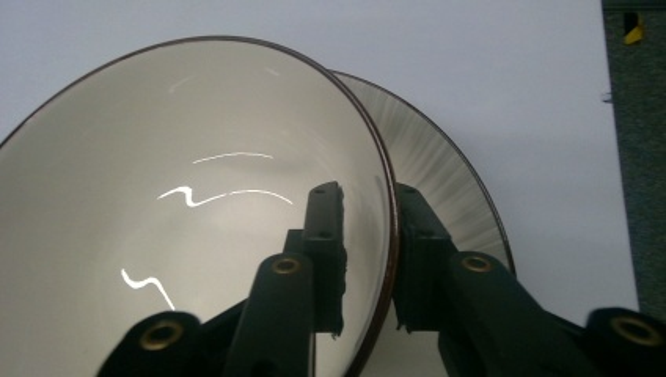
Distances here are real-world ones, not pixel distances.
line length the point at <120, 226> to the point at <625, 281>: 207 mm
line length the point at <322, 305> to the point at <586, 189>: 126 mm
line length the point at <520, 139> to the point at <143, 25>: 236 mm
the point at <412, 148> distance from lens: 126 mm
